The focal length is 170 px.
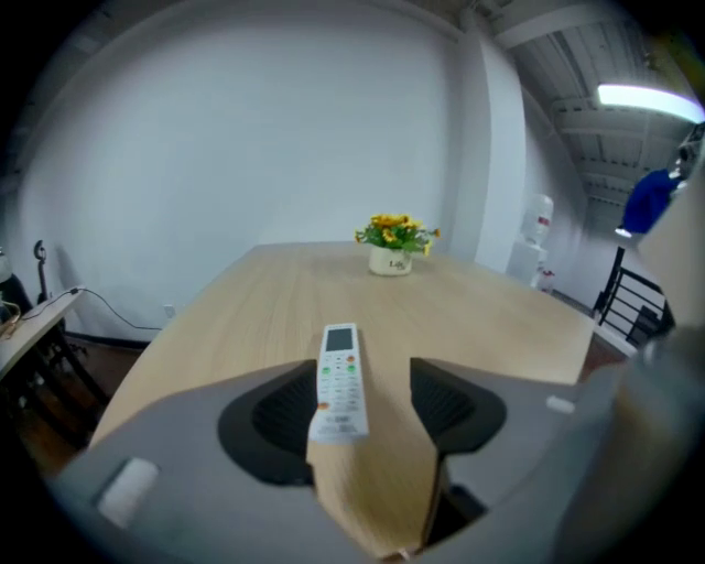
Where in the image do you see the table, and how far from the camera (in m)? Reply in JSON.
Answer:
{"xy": [238, 321], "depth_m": 0.238}

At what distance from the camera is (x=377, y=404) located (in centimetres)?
13.9

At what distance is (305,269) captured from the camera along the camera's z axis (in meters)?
0.480

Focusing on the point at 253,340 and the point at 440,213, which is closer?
the point at 253,340

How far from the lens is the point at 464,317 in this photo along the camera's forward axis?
28.2 cm

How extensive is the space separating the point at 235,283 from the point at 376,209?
0.809m

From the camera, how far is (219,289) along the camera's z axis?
0.333 meters

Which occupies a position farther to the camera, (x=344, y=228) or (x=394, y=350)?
(x=344, y=228)

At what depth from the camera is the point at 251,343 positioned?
0.657 ft

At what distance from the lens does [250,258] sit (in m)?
0.577

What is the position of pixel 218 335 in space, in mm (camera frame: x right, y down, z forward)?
(-203, 85, 201)

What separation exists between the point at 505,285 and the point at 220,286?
83.2cm

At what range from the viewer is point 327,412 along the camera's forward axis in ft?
0.405

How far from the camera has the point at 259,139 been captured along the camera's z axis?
602 mm

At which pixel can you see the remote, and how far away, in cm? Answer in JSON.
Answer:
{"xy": [342, 379], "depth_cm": 14.8}

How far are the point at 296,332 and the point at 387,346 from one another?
5.19 inches

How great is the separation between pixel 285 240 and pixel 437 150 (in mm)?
1083

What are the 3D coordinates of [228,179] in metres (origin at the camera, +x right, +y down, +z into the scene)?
(-0.623, -0.496, 0.635)

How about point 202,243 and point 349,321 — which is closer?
point 349,321
